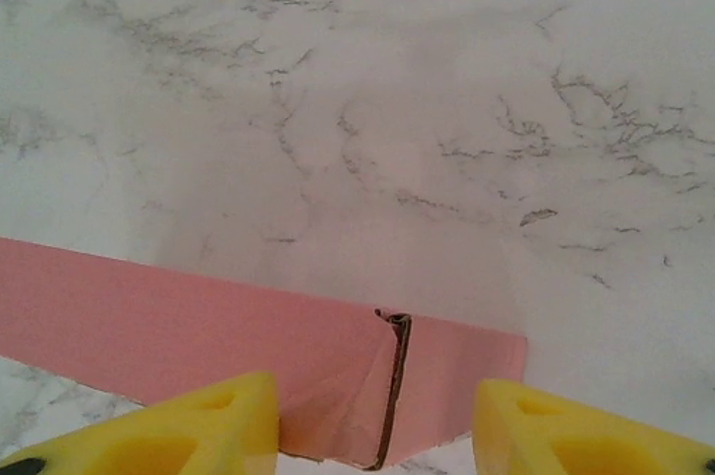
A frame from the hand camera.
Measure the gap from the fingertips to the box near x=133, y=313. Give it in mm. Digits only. 75
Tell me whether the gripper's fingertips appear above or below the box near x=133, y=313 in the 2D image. below
